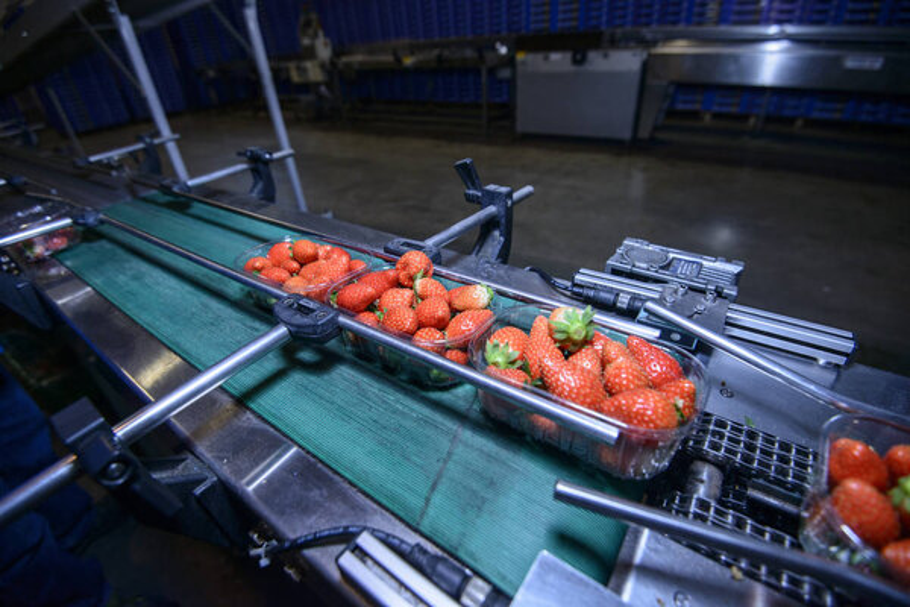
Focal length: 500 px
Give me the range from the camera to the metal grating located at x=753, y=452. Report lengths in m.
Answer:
About 0.363m from the camera.
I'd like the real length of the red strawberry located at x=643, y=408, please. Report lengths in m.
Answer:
Roughly 0.050m.
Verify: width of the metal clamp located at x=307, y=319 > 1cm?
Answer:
Yes.
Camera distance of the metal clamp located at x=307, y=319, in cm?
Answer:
Roughly 43.0cm.
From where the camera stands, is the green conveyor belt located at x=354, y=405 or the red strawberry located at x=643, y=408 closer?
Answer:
Pretty sure it's the red strawberry.
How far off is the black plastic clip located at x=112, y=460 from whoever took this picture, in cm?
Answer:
30.3cm from the camera.
